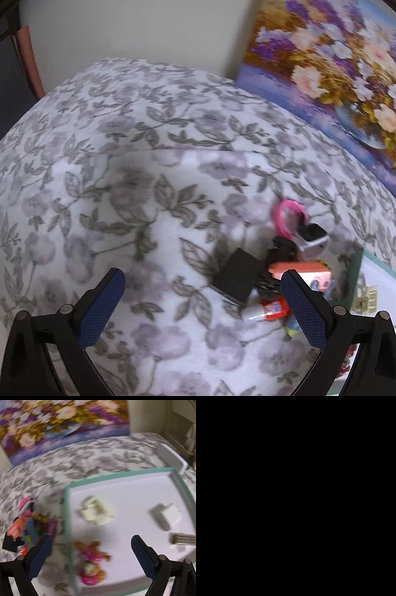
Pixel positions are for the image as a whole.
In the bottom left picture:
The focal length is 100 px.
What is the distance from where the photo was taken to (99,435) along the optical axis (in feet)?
1.239

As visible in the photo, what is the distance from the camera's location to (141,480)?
0.800ft

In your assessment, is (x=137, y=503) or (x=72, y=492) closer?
(x=137, y=503)

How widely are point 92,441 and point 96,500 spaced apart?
0.295 m

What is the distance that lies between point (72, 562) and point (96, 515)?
0.330 feet

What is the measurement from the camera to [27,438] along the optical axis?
316mm

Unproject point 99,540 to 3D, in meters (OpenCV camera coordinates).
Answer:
(0.004, 0.079, 0.181)

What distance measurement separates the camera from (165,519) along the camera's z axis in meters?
0.164

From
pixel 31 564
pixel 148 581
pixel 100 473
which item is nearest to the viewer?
pixel 31 564

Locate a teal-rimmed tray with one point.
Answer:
(189, 499)

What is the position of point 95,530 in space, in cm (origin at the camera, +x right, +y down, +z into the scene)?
(-0.5, 6.3, 19.2)

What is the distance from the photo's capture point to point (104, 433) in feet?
1.221

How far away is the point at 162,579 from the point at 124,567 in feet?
0.422

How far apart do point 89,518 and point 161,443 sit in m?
0.329

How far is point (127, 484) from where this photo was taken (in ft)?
0.793

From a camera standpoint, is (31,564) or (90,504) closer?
(31,564)

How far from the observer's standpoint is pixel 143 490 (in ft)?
0.746

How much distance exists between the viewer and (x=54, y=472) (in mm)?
298
